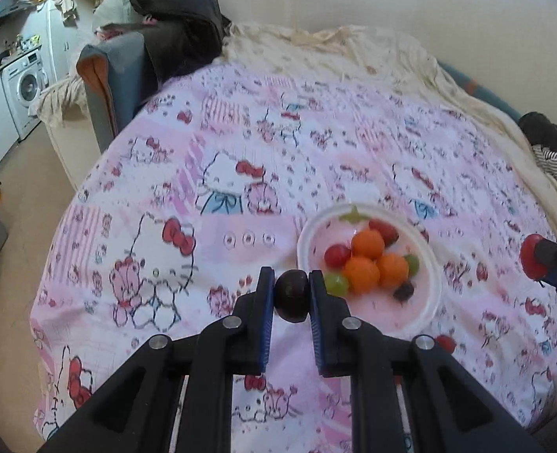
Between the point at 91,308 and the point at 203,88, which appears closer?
the point at 91,308

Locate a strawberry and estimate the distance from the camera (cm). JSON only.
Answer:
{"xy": [385, 230], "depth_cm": 30.1}

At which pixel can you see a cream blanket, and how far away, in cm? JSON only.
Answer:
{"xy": [367, 53], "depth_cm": 99.2}

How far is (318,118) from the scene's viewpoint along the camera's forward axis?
48.6 cm

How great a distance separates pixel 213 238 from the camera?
26.5 centimetres

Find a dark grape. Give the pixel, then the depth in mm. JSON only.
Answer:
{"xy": [403, 291], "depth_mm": 257}

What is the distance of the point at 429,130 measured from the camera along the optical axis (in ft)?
1.850

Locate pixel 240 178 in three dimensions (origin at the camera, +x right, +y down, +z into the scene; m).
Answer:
(-0.053, -0.066, 0.331)

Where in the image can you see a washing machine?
(25, 85)

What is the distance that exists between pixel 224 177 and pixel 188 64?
78.5cm

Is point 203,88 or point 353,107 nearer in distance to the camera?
point 203,88

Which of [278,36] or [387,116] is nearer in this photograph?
[387,116]

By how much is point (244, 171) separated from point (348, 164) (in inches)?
7.45

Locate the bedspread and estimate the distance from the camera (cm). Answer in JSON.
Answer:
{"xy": [230, 207], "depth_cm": 28.9}

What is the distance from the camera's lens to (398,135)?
1.614 feet

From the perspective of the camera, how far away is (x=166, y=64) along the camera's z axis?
52.6cm

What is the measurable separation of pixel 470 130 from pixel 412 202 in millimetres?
663

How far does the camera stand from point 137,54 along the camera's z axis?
337 millimetres

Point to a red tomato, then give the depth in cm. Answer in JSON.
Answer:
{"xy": [337, 256], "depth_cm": 27.0}

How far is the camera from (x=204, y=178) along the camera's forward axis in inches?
12.60

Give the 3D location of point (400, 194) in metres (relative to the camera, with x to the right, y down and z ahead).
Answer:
(0.203, -0.052, 0.365)

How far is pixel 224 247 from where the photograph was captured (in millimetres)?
264

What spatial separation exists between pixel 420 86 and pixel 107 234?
4.305ft
